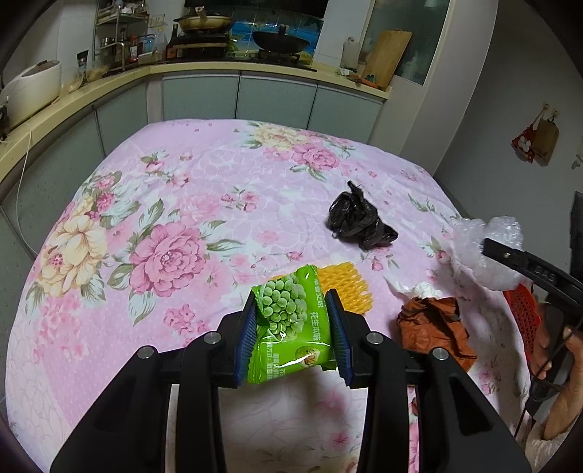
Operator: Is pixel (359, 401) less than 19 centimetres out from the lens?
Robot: Yep
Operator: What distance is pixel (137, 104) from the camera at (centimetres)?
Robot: Approximately 64.6 centimetres
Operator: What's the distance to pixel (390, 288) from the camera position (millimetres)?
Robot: Approximately 208 millimetres
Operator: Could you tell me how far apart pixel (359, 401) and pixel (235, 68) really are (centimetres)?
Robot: Approximately 111.3 centimetres
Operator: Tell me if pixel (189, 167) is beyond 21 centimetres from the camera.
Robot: Yep
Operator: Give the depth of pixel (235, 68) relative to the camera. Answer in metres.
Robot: Approximately 0.745 metres
